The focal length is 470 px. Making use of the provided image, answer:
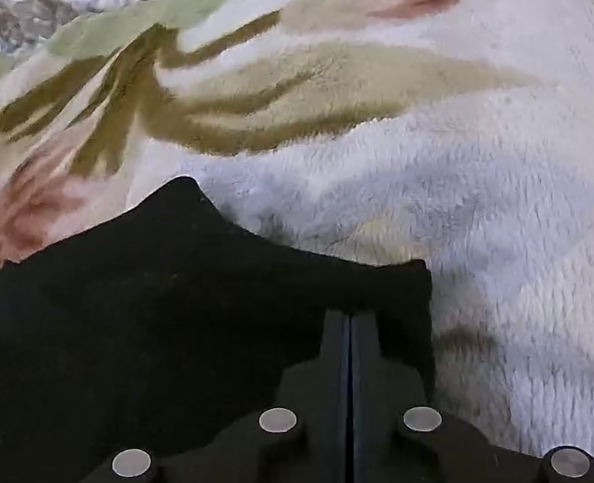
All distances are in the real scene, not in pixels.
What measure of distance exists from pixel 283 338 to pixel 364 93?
10.1cm

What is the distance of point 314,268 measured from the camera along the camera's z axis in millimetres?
133

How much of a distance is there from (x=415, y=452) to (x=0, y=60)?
62.3 centimetres

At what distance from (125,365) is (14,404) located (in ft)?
0.180

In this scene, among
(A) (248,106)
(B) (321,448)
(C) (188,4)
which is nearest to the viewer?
(B) (321,448)

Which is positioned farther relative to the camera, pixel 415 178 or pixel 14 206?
pixel 14 206

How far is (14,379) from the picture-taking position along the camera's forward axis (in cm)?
15.1

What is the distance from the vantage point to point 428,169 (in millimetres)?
150

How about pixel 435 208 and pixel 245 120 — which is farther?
pixel 245 120

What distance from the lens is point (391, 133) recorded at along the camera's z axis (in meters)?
0.161

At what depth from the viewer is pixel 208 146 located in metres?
0.211

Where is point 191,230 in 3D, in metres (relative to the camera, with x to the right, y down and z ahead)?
(-0.037, -0.004, 0.162)

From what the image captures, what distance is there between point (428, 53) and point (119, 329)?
15.9 cm

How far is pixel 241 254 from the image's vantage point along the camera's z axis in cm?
14.5

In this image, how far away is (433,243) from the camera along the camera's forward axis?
0.447 ft

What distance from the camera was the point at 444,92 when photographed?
6.36 inches

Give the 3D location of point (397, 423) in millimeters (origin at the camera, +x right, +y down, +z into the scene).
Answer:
(17, 32, 77)

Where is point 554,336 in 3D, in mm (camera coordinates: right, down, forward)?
(64, 25, 104)

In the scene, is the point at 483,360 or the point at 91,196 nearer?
the point at 483,360

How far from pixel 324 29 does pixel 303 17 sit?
2.1 cm

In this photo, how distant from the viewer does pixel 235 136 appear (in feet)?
0.674

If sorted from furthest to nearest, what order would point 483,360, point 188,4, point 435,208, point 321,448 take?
point 188,4
point 435,208
point 483,360
point 321,448

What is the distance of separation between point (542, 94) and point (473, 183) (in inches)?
1.92
